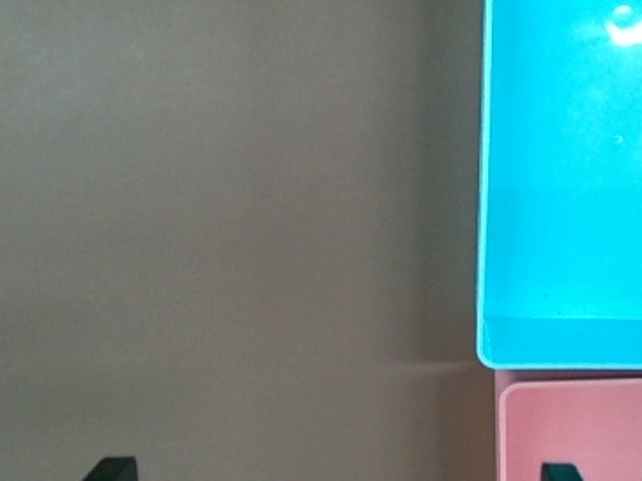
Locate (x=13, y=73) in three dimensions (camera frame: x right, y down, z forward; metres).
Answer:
(-0.252, -0.138, 0.587)

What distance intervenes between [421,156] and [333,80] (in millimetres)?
95

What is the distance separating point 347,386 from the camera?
1.953 ft

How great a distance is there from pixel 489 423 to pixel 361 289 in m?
0.162

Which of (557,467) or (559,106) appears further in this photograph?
(559,106)

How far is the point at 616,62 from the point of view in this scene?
0.527m

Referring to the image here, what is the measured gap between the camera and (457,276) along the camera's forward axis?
1.866 ft

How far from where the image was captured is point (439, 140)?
552 millimetres

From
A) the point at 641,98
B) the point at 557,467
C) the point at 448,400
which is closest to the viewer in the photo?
the point at 557,467

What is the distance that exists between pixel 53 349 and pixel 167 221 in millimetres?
154

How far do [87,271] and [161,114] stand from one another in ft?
0.492

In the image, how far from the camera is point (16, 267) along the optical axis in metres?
0.614

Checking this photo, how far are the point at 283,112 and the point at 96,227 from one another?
0.188 m

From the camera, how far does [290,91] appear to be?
561mm

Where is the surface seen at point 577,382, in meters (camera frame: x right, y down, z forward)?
(0.182, 0.101, 0.470)

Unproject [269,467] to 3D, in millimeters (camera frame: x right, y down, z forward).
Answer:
(-44, 201, 616)

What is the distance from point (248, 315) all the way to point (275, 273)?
4.4 cm

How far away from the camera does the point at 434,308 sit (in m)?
0.575

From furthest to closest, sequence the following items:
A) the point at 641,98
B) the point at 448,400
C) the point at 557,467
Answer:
the point at 448,400 → the point at 641,98 → the point at 557,467

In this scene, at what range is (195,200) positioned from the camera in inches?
23.05

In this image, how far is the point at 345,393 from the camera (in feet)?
1.956

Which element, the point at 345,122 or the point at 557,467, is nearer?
the point at 557,467
